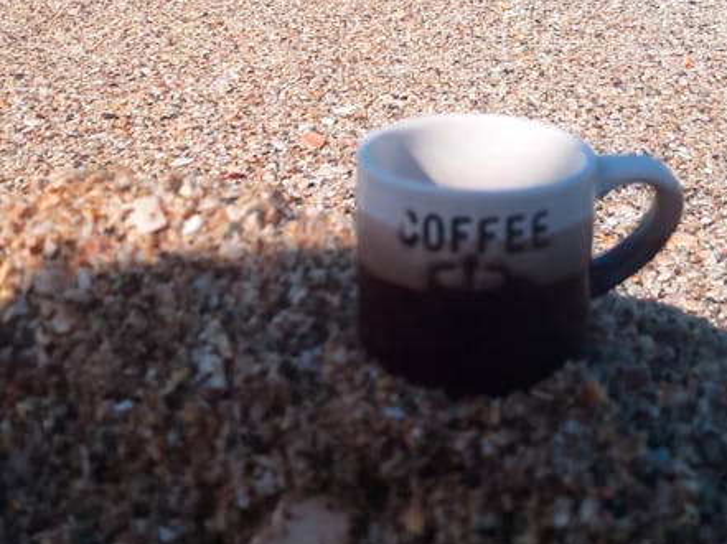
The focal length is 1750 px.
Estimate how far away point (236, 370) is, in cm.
58.3
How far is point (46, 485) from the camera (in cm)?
56.6
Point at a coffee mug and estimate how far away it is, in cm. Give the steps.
Pixel: (492, 246)
Opposite edges: (360, 305), (666, 167)
Apparent size = √((666 − 360)² + (305 − 167)²) = 336 px
Real size ≈ 10.2 cm
Depth = focal length × real size ÷ apparent size = 1750 × 10.2 ÷ 336 = 53.1 cm
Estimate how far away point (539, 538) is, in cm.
53.0
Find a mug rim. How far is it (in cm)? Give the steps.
Pixel: (469, 190)
Opposite edges: (356, 155), (595, 159)
Apparent size = √((595 − 356)² + (159 − 155)²) = 239 px
Real size ≈ 7.2 cm
Depth = focal length × real size ÷ apparent size = 1750 × 7.2 ÷ 239 = 52.7 cm
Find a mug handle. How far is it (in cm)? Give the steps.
Pixel: (648, 223)
Opposite edges: (617, 286), (650, 155)
Apparent size = √((650 − 617)² + (286 − 155)²) = 135 px
Real size ≈ 4.5 cm
Depth = focal length × real size ÷ apparent size = 1750 × 4.5 ÷ 135 = 58.3 cm
